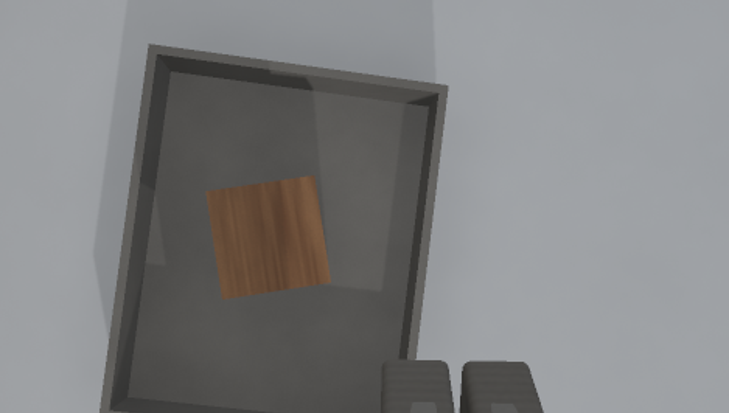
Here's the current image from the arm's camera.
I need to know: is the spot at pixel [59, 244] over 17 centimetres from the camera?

Yes.

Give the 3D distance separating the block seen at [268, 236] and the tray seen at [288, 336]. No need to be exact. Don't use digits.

Seven centimetres.

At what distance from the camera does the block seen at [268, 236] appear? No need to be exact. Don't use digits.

Thirty-four centimetres.

